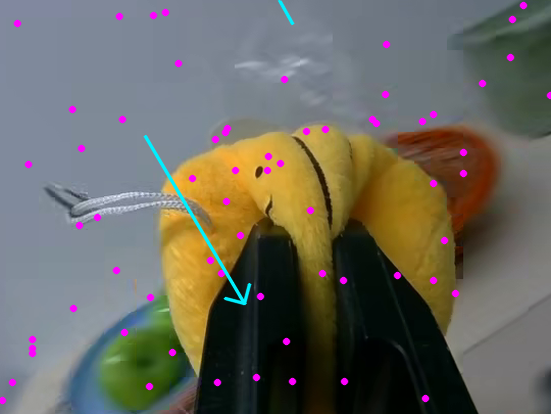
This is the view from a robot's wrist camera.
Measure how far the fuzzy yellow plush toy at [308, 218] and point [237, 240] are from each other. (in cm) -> 2.5
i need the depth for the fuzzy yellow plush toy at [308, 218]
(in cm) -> 8.1
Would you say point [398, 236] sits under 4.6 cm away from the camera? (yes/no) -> No.
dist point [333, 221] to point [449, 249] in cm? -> 3.9
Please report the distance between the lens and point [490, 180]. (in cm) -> 34.2
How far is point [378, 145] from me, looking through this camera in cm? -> 11.4
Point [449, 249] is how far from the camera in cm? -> 10.4
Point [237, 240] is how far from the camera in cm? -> 9.9
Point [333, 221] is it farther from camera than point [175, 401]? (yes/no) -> No.
